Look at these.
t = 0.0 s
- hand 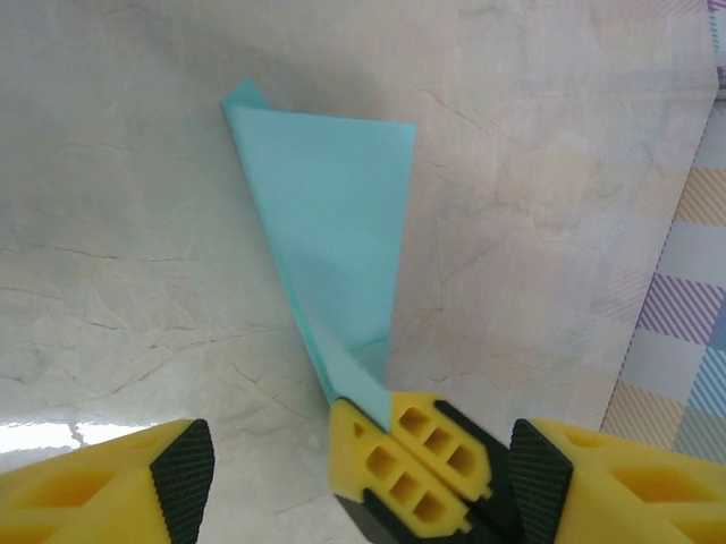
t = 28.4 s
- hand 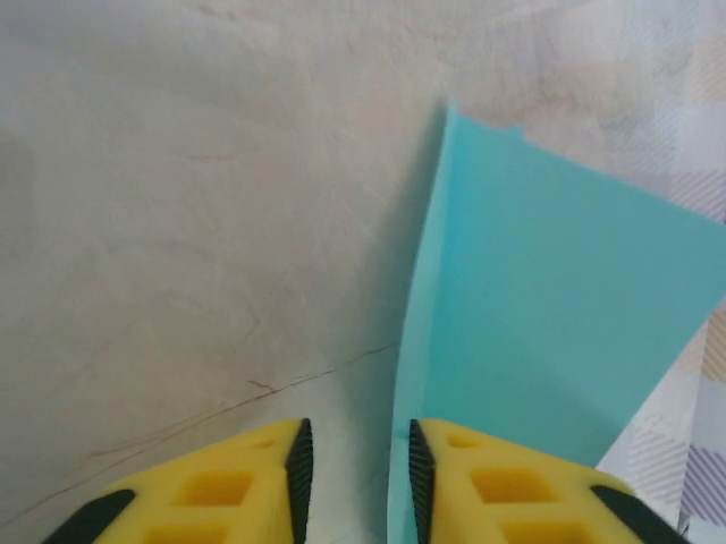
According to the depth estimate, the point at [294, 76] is 98 millimeters from the camera.
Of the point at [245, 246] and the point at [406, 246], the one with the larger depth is the point at [406, 246].
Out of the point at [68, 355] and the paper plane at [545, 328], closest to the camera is the point at [68, 355].
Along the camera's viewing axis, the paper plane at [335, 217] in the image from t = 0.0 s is 196 millimeters out.
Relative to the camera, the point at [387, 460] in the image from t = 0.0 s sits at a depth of 170 millimeters.
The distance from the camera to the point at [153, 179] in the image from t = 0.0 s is 145 millimeters.
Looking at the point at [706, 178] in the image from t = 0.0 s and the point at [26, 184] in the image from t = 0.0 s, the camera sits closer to the point at [26, 184] in the image from t = 0.0 s.
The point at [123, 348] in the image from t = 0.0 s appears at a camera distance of 151 millimeters.
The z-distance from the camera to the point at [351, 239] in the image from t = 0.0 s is 205 millimeters.
